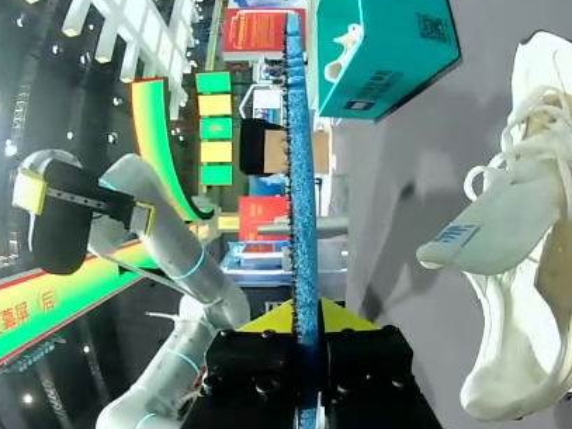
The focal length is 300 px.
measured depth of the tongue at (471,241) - 0.11 m
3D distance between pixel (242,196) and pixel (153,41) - 4.98 m
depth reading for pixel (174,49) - 7.09 m
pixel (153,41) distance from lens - 6.55 m
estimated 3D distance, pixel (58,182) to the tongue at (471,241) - 0.32 m
